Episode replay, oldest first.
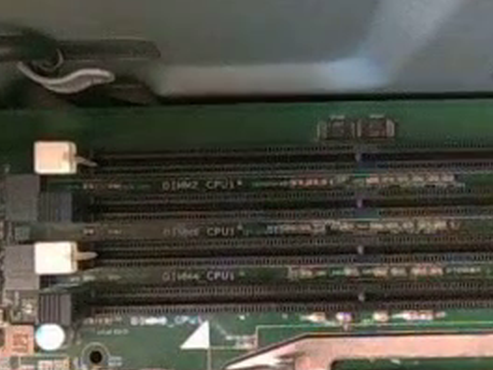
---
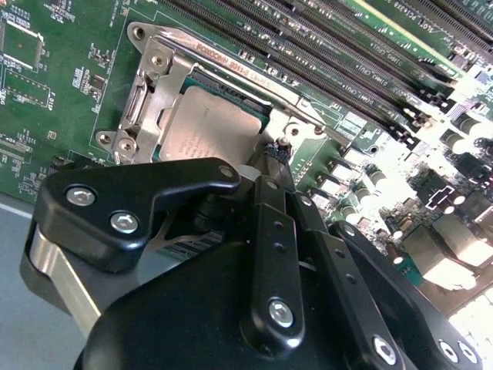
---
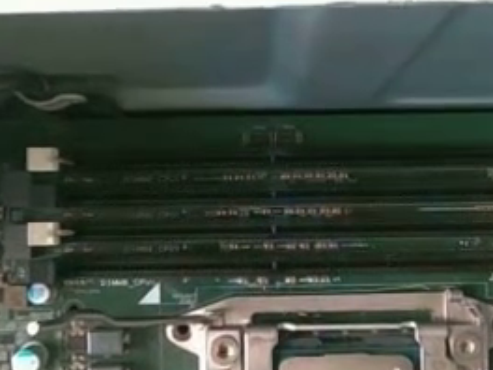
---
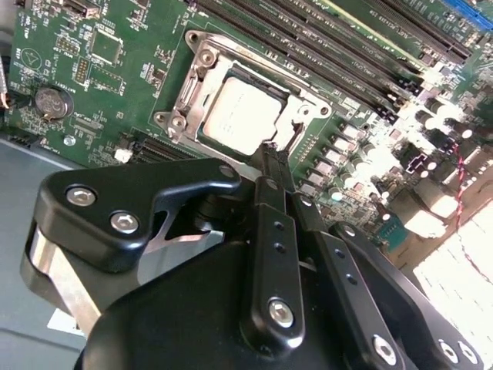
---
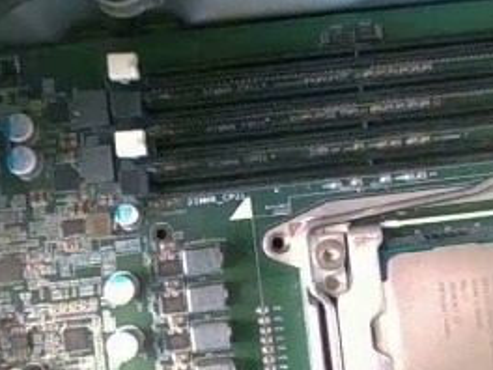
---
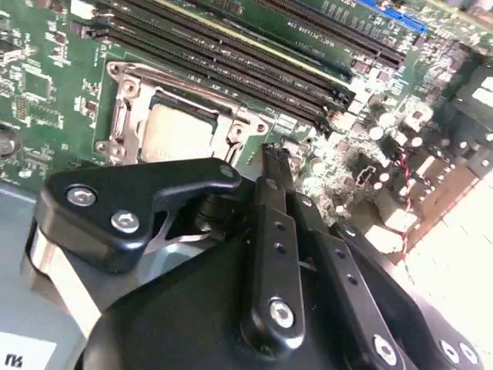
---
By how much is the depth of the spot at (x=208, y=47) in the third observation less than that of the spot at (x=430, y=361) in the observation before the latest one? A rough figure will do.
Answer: 3 cm.
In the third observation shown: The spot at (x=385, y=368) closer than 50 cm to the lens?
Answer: Yep.
